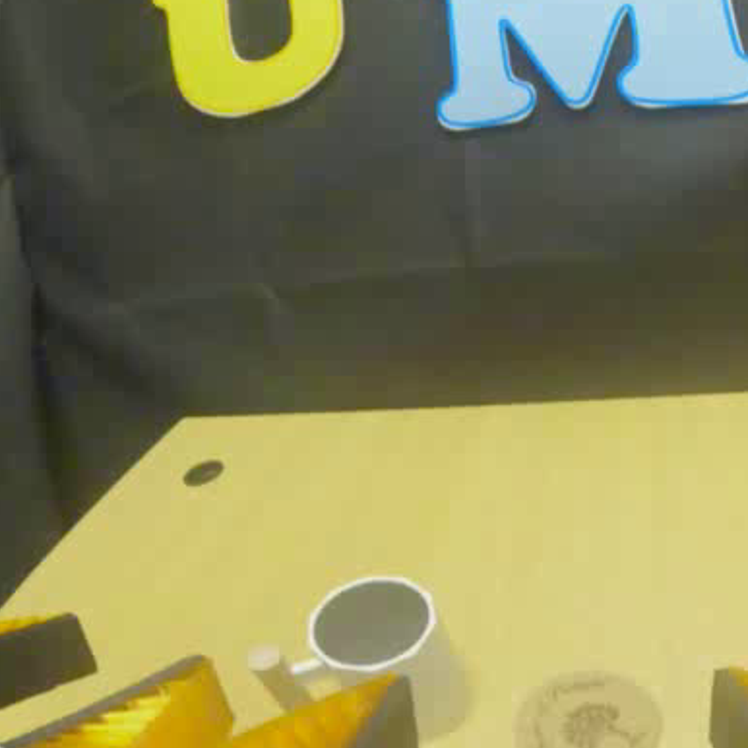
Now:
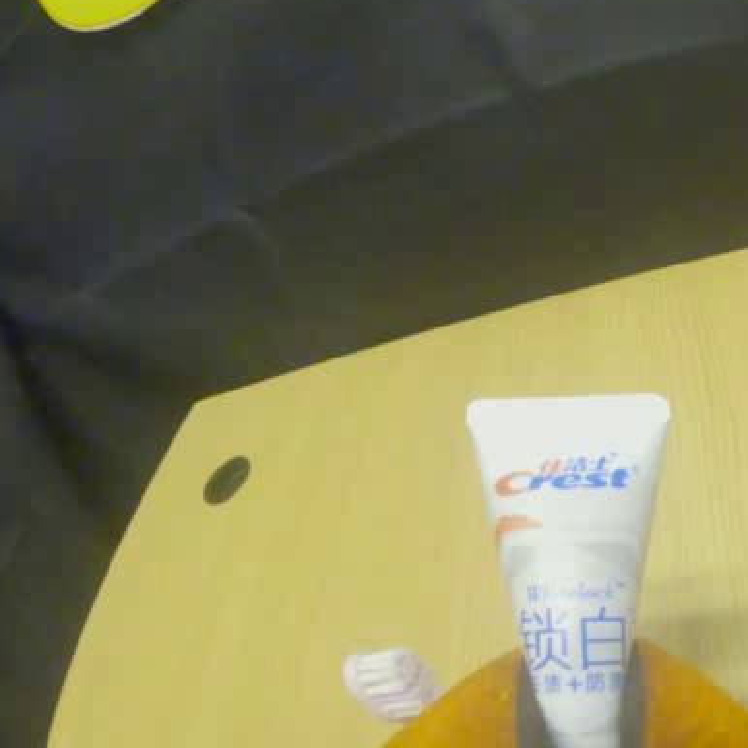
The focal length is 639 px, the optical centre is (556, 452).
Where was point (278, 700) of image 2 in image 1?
[210, 585]
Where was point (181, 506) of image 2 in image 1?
[159, 483]
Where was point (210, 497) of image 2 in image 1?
[187, 481]
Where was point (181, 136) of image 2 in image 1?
[244, 223]
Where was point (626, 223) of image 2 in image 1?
[516, 365]
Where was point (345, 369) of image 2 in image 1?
[304, 419]
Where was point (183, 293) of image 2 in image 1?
[201, 334]
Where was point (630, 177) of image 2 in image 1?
[526, 334]
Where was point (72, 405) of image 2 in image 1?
[79, 391]
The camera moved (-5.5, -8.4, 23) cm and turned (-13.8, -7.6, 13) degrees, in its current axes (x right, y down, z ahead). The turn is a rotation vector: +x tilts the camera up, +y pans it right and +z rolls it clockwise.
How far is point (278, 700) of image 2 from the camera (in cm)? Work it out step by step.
Match in image 1: (210, 585)
Lens distortion: too large to triangulate
Estimated depth ≈ 28.5 cm
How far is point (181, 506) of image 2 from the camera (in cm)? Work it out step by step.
Match in image 1: (159, 483)
Lens distortion: too large to triangulate
Estimated depth ≈ 45.6 cm
